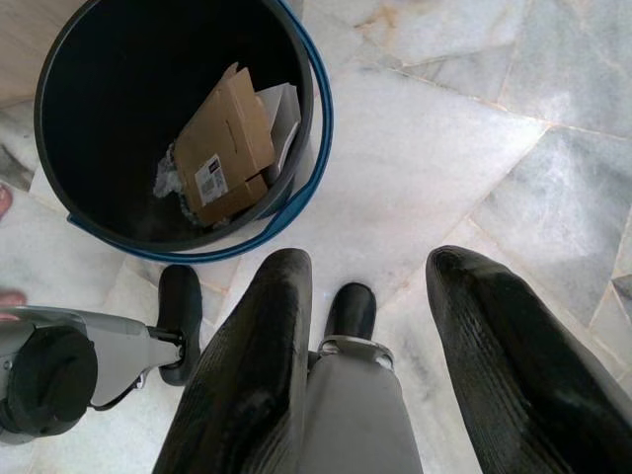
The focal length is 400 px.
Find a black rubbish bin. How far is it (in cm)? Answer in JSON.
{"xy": [132, 68], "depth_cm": 50.5}
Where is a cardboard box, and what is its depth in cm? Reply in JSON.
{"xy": [222, 150], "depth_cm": 46.9}
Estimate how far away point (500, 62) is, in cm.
61.1
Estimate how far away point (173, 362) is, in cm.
55.8
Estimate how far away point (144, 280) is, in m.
0.69
